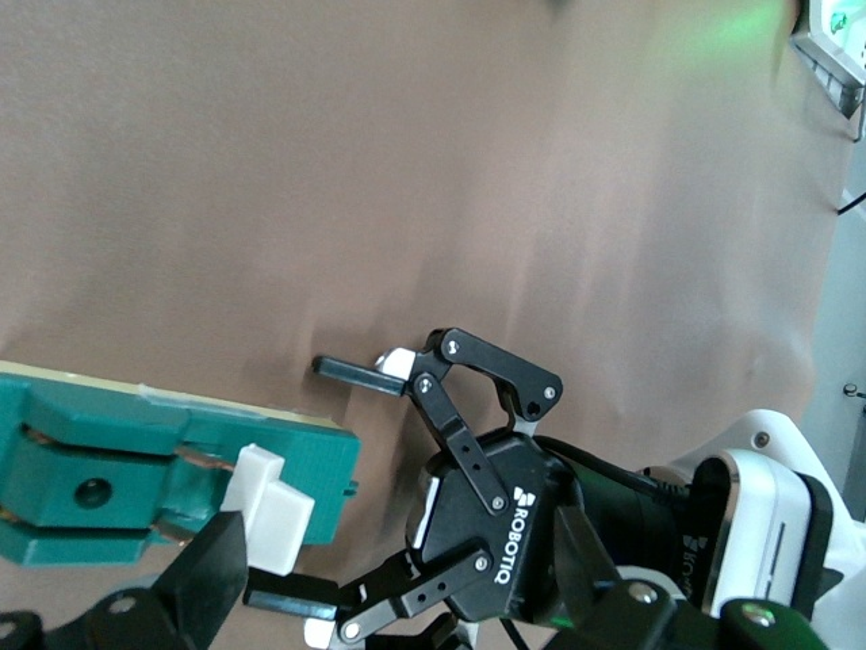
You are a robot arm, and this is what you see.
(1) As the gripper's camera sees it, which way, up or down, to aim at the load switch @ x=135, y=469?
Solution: up
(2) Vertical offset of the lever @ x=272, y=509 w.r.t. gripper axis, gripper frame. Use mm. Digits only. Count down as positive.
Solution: -9
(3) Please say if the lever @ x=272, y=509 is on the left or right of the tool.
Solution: left
